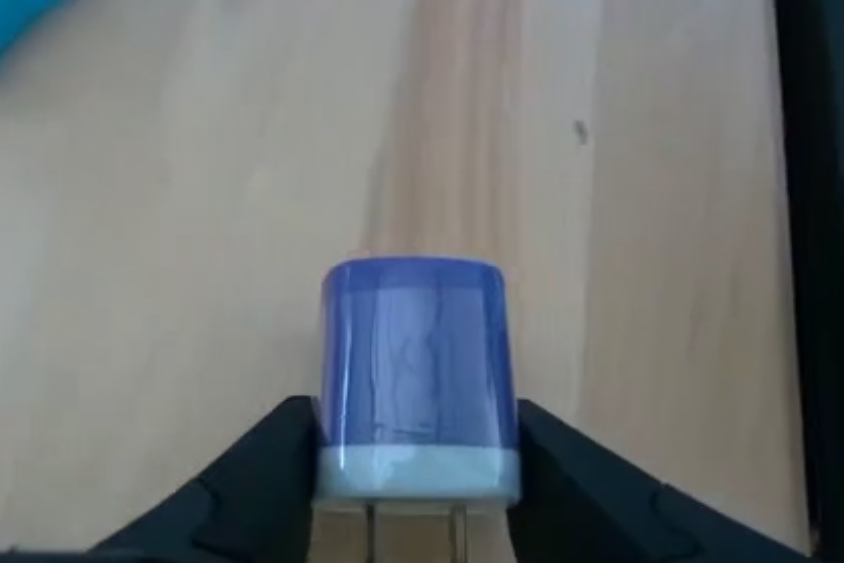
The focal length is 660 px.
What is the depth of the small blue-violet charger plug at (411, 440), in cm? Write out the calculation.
Physical size ≈ 2.7 cm
Opposite edges: (322, 440), (517, 440)
Apparent size = 517 - 322 = 195 px
Depth = focal length × physical size / apparent size = 660 × 2.7 / 195 = 9.1 cm
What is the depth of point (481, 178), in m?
0.142
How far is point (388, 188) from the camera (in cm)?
13.7
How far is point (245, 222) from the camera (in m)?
0.130
